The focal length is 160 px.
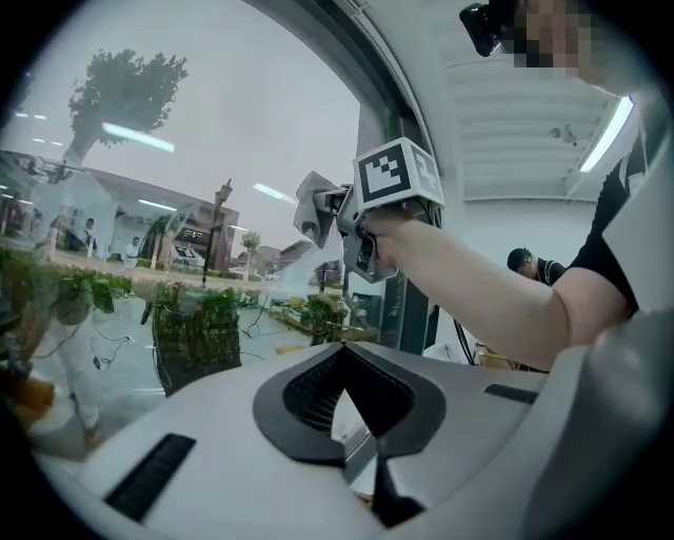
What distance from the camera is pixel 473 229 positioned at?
2.013 meters

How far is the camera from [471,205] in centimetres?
203.6

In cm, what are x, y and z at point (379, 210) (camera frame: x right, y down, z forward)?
(4.4, -6.3, 16.8)

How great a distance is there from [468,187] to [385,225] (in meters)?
2.881

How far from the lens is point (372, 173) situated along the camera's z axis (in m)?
0.147

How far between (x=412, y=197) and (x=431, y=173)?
1.95 inches

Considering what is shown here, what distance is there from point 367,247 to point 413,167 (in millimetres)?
105

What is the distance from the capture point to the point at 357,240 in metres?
0.198

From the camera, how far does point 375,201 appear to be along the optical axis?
15.1 centimetres

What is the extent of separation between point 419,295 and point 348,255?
644 millimetres

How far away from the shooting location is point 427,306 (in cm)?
68.6

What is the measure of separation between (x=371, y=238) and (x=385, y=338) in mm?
723

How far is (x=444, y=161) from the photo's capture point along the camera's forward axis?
53.17 inches

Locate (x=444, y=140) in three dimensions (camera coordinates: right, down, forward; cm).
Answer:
(98.8, -118.9, 109.9)

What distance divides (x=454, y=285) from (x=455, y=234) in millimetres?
1696

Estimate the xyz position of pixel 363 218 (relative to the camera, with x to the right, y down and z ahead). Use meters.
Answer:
(0.027, -0.055, 0.176)

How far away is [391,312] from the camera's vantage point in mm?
773

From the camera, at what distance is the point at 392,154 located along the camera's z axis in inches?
5.26
